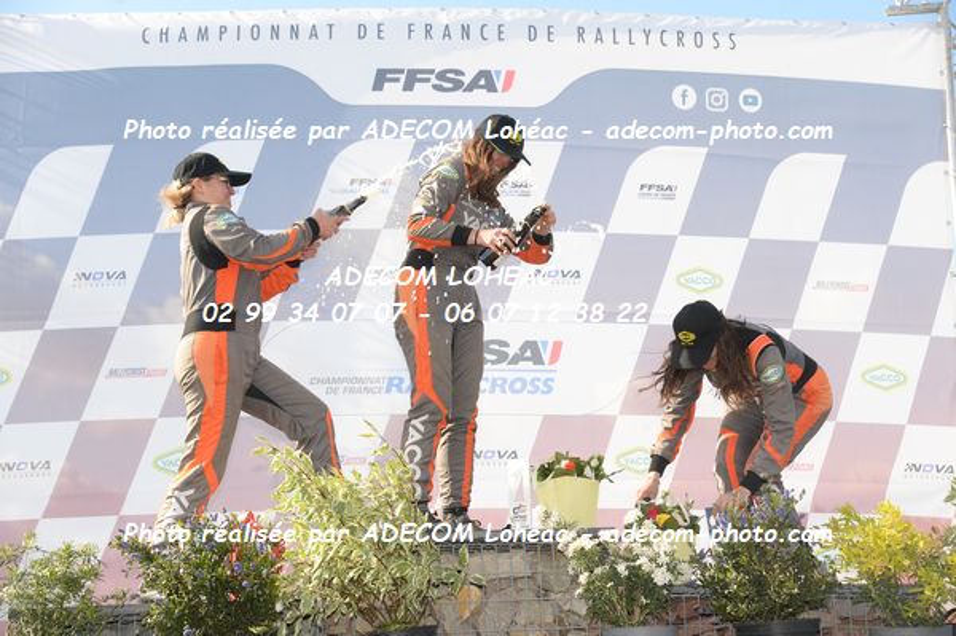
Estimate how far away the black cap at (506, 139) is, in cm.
745.0
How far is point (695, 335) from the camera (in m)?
7.128
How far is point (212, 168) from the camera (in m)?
7.235
